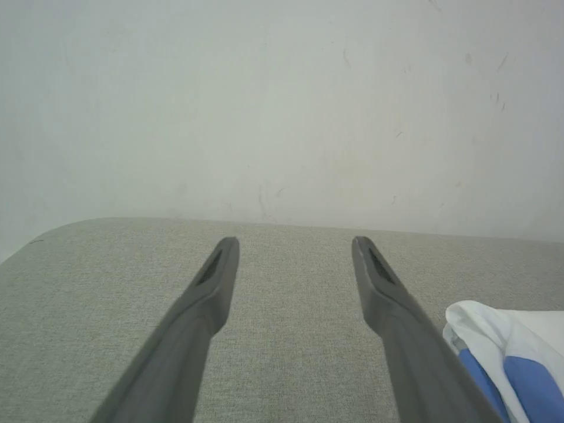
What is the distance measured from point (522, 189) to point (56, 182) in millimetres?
890

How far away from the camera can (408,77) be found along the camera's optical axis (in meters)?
0.440

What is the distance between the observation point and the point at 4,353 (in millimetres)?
224

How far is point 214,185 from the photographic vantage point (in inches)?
21.01

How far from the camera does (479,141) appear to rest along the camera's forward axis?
1.612 feet

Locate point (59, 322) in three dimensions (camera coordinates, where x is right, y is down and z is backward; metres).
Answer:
(-0.186, 0.093, -0.252)

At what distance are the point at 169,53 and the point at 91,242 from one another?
285mm

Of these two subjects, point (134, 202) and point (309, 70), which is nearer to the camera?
point (309, 70)

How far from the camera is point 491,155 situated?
504 millimetres

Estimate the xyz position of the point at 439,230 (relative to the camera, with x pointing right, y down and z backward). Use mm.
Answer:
(333, 41, -588)

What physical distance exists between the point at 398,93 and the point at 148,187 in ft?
1.516

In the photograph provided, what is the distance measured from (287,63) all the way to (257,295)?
0.342 meters

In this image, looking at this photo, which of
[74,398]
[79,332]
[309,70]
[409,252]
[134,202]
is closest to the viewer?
[74,398]

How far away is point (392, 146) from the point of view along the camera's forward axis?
0.497 metres

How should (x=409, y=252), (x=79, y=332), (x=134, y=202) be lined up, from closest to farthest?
(x=79, y=332) < (x=409, y=252) < (x=134, y=202)

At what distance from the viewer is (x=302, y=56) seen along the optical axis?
42.7 cm

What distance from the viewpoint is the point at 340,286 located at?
0.297 m

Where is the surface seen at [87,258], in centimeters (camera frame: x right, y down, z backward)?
(-21.6, 5.3, -33.7)

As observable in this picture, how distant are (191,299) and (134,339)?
203mm

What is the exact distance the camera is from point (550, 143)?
493 millimetres

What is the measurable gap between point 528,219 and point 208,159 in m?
0.674

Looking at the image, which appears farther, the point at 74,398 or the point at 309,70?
the point at 309,70

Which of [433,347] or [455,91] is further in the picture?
[455,91]
